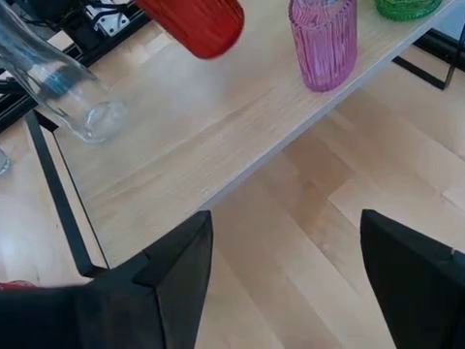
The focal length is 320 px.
three-part fingertip move to the pink vase at [324, 18]: 3.8 cm right / 7.8 cm up / 13.9 cm forward
three-part fingertip move to the red vase at [202, 22]: 4.8 cm left / 7.8 cm up / 16.2 cm forward
